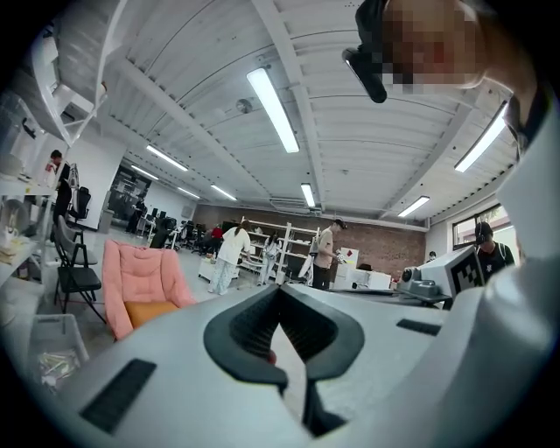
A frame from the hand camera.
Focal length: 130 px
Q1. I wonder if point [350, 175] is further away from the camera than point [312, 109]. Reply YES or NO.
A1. YES

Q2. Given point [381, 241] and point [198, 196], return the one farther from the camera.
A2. Point [198, 196]

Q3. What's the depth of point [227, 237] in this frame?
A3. 7.7 feet

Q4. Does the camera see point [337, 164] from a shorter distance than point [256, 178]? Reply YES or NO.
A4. YES

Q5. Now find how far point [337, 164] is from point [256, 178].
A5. 7.5 feet

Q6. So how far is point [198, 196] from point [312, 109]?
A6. 17.3 feet

